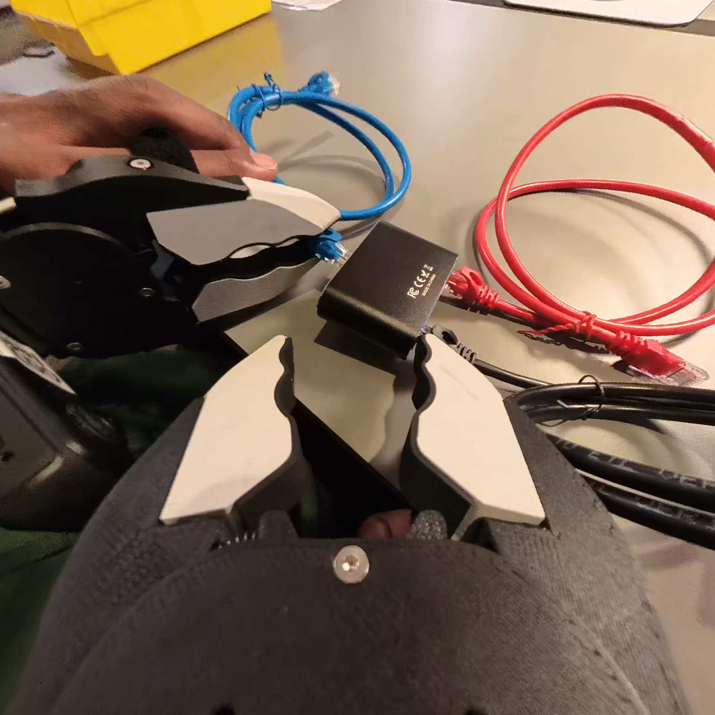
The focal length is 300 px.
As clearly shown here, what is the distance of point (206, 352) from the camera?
286 millimetres

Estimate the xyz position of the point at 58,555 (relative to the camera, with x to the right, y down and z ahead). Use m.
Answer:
(-0.148, 0.098, 0.149)

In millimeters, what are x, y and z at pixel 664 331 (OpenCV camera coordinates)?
(153, -13, 150)

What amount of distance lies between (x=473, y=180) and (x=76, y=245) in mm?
252

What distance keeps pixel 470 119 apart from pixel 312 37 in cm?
30.1

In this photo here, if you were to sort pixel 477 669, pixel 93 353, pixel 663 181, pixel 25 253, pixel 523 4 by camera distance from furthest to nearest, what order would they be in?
1. pixel 523 4
2. pixel 663 181
3. pixel 93 353
4. pixel 25 253
5. pixel 477 669

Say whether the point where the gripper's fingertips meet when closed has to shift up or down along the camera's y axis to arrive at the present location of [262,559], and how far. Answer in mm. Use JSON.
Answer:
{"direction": "down", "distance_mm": 43}

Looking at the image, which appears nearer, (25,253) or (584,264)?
(25,253)

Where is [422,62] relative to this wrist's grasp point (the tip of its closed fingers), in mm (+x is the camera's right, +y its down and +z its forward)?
(76, -332, 201)

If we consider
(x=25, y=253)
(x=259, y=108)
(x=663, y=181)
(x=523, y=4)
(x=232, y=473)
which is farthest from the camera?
(x=523, y=4)

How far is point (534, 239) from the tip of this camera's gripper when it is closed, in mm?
151

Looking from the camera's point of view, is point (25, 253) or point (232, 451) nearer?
point (232, 451)

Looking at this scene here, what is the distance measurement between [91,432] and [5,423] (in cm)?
1.8

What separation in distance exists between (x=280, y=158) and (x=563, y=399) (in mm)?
294

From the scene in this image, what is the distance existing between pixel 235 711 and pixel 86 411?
0.100 meters

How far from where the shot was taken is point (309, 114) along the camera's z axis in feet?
1.011

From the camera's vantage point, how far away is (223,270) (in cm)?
15.6

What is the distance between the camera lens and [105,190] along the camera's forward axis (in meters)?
0.101

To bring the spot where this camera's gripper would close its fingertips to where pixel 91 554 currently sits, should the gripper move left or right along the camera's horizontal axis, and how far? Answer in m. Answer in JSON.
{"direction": "left", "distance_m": 0.047}

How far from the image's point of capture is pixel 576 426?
0.465ft

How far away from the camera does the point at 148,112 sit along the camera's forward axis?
0.127 m

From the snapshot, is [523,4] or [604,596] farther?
[523,4]

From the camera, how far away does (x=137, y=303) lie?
136mm

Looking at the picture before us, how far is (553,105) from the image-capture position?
27.9cm

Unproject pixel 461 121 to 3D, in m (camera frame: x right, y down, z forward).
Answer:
(0.097, -0.219, 0.278)

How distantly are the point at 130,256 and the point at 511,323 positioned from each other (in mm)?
187

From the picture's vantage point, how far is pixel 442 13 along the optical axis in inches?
16.27
